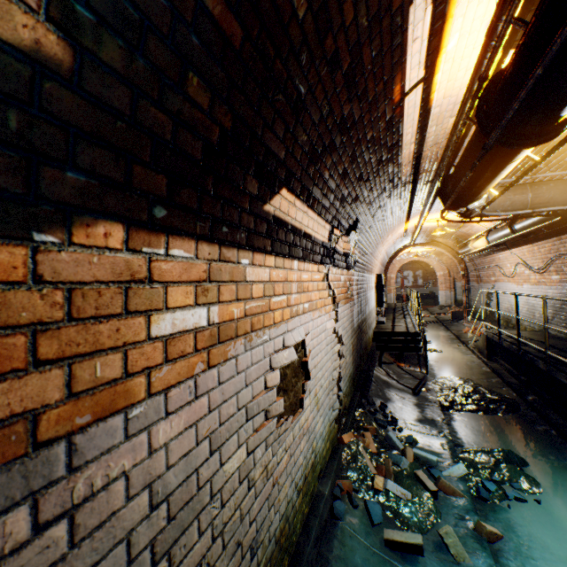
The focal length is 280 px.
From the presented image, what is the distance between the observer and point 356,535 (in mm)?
2504

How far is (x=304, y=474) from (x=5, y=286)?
97.9 inches

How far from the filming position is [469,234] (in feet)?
38.5

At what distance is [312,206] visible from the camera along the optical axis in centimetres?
245

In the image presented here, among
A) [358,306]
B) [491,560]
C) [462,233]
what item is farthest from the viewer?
[462,233]

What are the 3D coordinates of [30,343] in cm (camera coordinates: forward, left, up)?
(62, 55, -13)

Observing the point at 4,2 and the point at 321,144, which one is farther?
the point at 321,144

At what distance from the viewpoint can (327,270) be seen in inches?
128

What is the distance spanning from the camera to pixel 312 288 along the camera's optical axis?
8.86 ft

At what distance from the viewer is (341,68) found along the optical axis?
1.86 m

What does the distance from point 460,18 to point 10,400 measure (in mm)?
3512

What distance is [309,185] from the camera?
2252mm

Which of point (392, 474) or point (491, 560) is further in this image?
point (392, 474)

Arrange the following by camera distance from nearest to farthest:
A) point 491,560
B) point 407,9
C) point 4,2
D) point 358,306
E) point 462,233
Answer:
point 4,2 < point 407,9 < point 491,560 < point 358,306 < point 462,233

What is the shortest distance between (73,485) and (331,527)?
2615mm

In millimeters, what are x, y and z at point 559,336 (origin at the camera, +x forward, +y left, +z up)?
(7223, -7031, -1343)

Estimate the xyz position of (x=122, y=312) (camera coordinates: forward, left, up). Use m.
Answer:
(0.82, 0.47, -0.08)

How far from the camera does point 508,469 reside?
3.69m

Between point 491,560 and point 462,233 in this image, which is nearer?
point 491,560

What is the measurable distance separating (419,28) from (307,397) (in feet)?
10.1

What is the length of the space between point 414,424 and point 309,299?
3.70 m

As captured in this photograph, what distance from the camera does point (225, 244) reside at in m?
1.31

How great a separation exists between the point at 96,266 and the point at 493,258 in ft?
44.9
